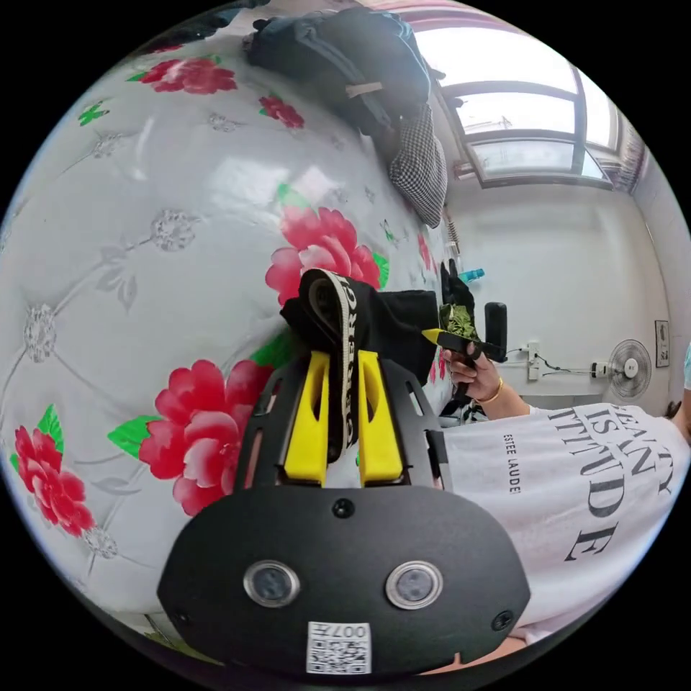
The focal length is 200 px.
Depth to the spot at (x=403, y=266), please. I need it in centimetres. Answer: 40.3
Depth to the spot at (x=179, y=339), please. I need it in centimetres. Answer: 10.0
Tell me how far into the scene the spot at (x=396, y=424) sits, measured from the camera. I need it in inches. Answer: 3.0
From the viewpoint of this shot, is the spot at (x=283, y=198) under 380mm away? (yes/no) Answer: yes
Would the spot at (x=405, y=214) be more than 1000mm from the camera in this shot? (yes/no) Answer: no
